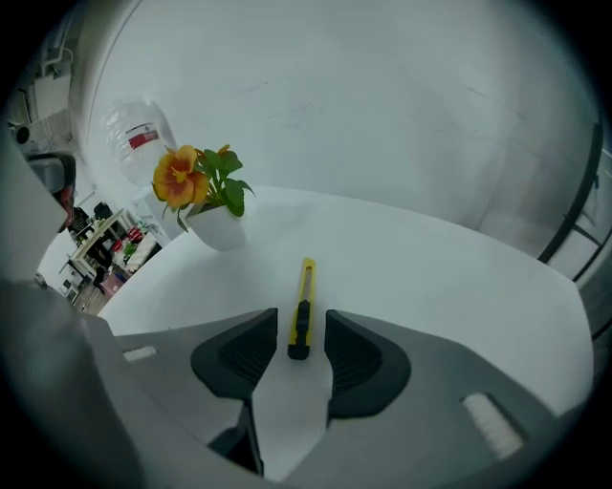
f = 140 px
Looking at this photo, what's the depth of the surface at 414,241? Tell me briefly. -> Roughly 6.9 inches.
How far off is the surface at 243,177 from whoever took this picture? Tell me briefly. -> Maybe 23.1 inches.
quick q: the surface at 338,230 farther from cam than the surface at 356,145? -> No.
